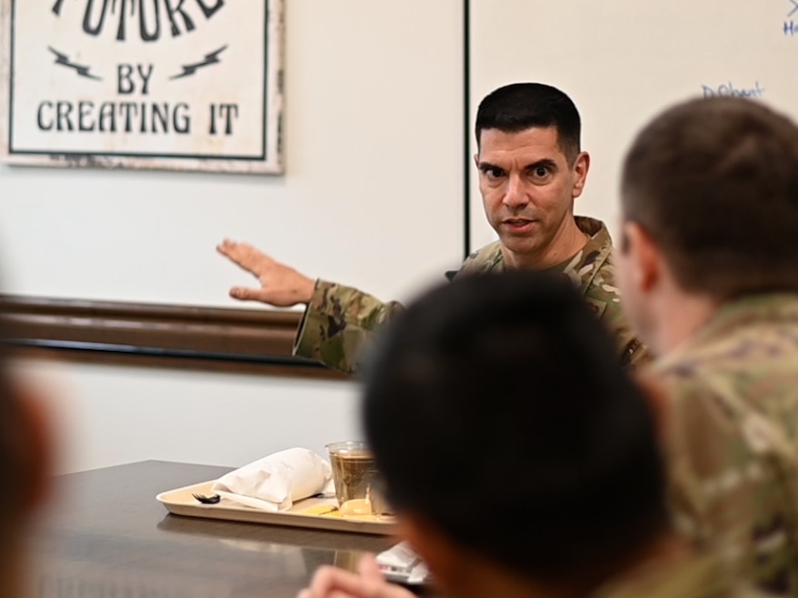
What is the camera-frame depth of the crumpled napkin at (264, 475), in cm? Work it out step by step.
Edge pixels: (234, 501), (327, 460)
Real size parallel to the image plane ≈ 16.1 cm
Apparent size = √((327 - 234)² + (501 - 460)²) = 102 px
Focal length ≈ 1620 px
Depth = focal length · real size / apparent size = 1620 · 16.1 / 102 = 255.7 cm
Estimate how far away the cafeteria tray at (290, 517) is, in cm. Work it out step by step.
Edge pixels: (159, 493), (395, 519)
Real size parallel to the image plane ≈ 36.3 cm
Apparent size = √((395 - 159)² + (519 - 493)²) = 237 px
Depth = focal length · real size / apparent size = 1620 · 36.3 / 237 = 248.1 cm
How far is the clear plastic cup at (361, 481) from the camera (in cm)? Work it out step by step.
Edge pixels: (355, 441), (371, 512)
Real size parallel to the image plane ≈ 11.1 cm
Apparent size = √((371 - 355)² + (512 - 441)²) = 73 px
Depth = focal length · real size / apparent size = 1620 · 11.1 / 73 = 246.3 cm
